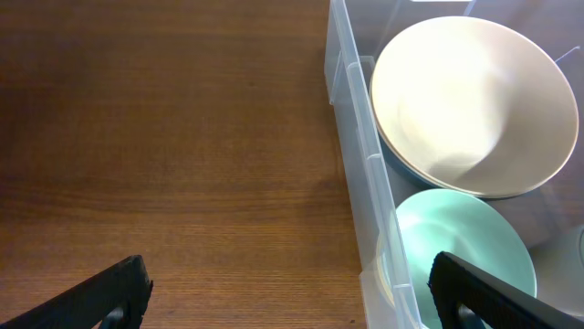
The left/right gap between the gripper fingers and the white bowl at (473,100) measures 21 cm to the right.
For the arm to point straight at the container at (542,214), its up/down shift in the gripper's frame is 12 cm down.
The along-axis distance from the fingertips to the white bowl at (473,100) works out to 28 cm.
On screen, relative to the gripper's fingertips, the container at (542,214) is higher.
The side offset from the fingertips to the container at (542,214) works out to 28 cm to the right.
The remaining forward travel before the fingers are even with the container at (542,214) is 20 cm.
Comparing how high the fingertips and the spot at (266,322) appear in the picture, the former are higher.
